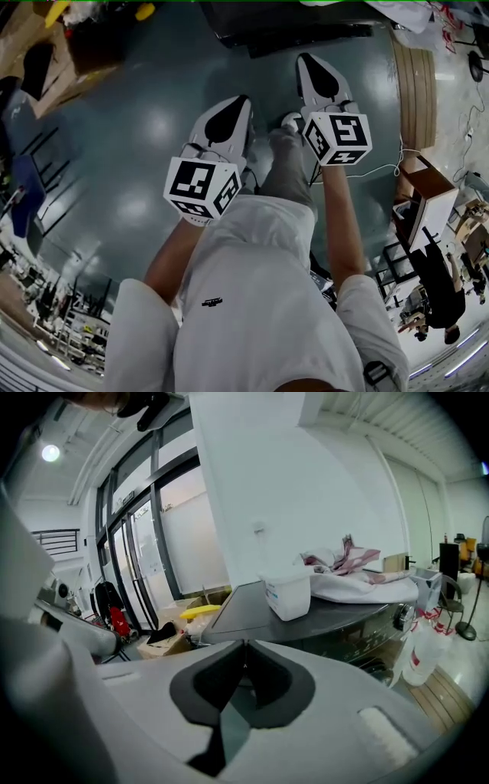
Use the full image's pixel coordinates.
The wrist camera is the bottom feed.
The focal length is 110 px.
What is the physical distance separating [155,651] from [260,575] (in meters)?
1.07

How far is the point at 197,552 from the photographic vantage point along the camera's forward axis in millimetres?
1375

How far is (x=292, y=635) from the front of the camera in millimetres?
171

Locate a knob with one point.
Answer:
[403,616]

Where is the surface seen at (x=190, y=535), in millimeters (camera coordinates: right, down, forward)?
(-667, -637, 1329)

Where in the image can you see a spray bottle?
(424, 652)

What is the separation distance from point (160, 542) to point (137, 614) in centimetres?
166.9

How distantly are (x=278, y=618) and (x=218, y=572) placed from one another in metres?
1.24

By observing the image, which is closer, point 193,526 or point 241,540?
point 241,540

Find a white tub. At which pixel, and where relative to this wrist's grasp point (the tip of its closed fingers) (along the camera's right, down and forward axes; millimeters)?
(287, 594), offset (77, -38, 70)

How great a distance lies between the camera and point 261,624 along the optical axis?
226 millimetres

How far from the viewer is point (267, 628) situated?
0.686 ft

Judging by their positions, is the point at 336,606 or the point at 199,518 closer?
the point at 336,606

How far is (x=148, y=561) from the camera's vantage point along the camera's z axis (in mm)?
1530

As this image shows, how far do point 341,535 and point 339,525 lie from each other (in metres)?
0.10

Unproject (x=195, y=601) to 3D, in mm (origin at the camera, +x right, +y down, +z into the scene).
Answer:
(-529, 178, 1215)

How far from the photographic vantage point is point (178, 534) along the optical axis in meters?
1.36

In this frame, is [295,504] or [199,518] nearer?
[295,504]

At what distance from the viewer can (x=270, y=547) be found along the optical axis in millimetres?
941

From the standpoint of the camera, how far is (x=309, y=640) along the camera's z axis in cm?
15.5
